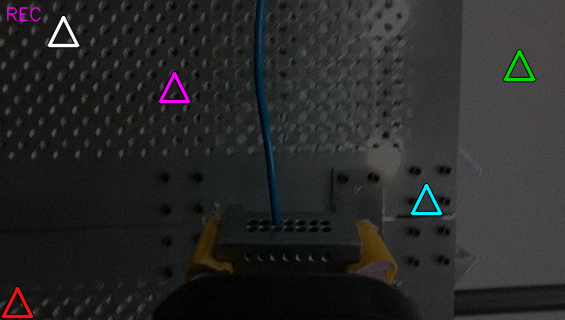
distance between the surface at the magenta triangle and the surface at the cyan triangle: 26.6 cm
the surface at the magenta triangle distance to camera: 37.3 cm
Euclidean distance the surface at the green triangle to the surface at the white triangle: 43.8 cm
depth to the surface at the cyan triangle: 39.7 cm
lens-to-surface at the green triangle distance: 40.4 cm
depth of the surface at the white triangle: 36.3 cm
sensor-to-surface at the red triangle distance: 38.4 cm
